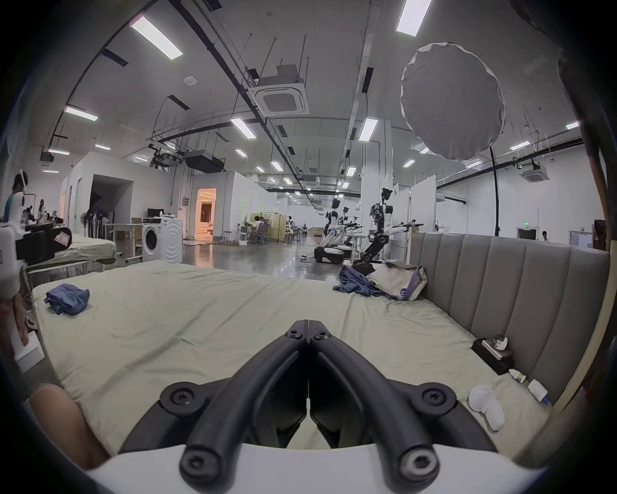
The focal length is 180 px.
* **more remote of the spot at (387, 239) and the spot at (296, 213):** The spot at (296, 213).
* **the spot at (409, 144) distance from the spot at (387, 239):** 6.1 metres.
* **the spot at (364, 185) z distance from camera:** 6.0 metres.
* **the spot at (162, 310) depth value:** 0.5 metres.
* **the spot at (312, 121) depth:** 6.0 metres.
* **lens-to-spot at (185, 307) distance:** 0.6 metres.
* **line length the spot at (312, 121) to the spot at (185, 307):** 7.4 metres.
